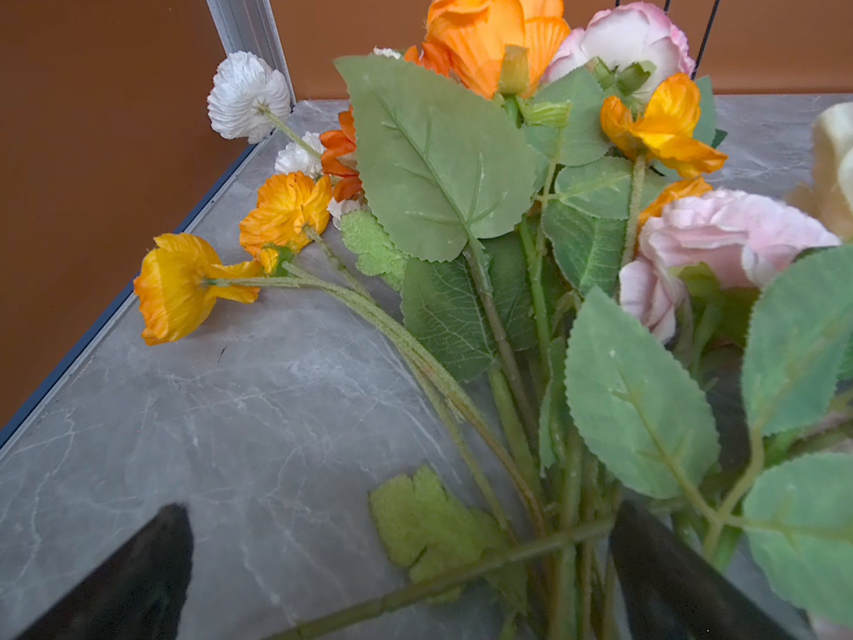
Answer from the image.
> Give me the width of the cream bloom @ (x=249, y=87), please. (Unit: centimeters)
5.6 cm
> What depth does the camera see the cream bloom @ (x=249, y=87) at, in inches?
11.4 in
